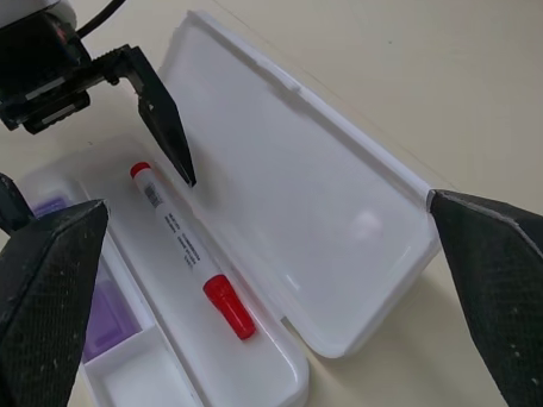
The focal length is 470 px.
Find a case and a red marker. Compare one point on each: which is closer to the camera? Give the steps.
Case: at (317, 224), depth ≈ 21.7 cm
Red marker: at (216, 286), depth ≈ 23.9 cm
Depths: 21.7 < 23.9
Closer: case
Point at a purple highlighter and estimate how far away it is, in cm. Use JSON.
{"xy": [113, 323], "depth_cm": 23.0}
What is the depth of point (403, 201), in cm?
18.4
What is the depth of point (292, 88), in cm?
22.4
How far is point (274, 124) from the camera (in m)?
0.24
